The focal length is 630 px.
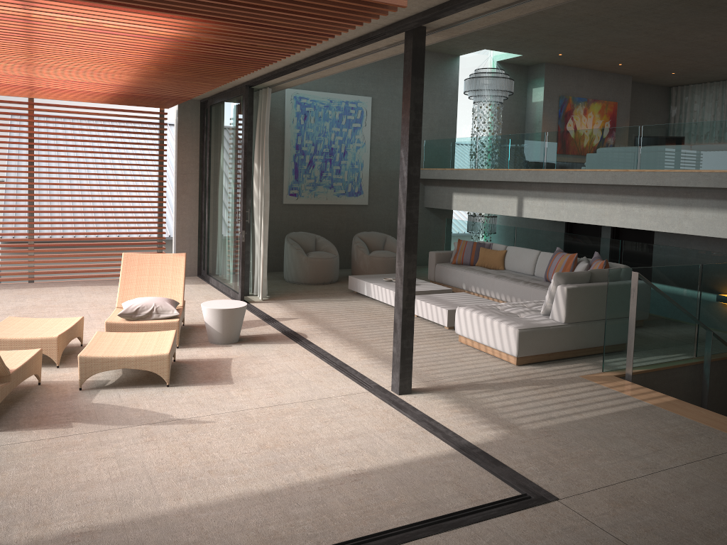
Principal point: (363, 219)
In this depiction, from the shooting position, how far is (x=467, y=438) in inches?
168

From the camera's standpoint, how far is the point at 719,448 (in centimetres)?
426

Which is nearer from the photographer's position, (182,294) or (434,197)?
(182,294)

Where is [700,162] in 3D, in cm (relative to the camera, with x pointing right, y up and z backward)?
(394, 67, -734)

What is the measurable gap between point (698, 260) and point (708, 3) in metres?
3.58

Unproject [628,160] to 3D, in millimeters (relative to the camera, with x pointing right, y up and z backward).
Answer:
(3476, 775, -8223)

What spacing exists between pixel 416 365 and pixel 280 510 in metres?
2.76

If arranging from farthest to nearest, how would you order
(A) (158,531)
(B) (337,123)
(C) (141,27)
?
(B) (337,123)
(C) (141,27)
(A) (158,531)

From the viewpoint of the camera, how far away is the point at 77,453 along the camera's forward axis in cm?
390

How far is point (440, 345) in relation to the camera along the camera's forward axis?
667cm

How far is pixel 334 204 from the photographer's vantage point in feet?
38.5

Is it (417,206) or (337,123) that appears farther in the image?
(337,123)

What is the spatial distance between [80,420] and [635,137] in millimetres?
7100

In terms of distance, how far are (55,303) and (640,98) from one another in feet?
44.7

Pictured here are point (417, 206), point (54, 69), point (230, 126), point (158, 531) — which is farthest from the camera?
point (230, 126)

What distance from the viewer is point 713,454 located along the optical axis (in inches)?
164

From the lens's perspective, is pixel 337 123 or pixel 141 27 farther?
pixel 337 123

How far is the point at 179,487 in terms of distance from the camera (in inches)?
138

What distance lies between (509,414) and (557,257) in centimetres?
411

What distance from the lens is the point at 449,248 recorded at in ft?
42.0

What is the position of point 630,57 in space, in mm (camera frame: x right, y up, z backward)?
(5251, 3207, -12358)

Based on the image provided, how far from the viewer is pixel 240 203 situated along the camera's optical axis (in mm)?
8522

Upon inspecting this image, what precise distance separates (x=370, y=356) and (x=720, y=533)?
344 cm
